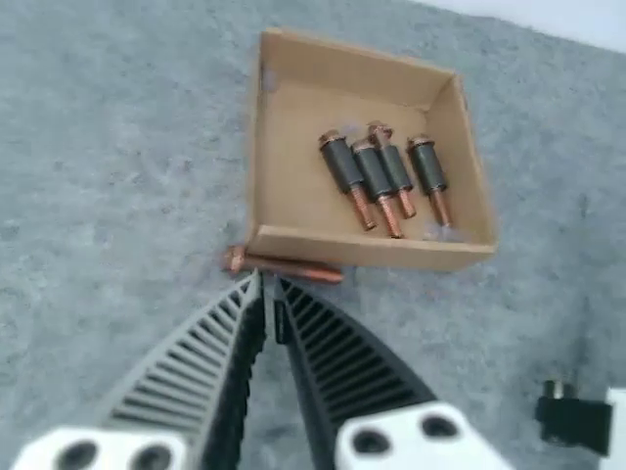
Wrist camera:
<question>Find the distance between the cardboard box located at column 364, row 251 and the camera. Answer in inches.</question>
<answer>10.3 in</answer>
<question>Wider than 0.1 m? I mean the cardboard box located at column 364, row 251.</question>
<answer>yes</answer>
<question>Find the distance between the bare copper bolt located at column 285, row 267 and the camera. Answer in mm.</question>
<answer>264 mm</answer>
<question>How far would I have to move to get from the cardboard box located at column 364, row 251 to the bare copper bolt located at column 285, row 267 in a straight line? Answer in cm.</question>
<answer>4.8 cm</answer>
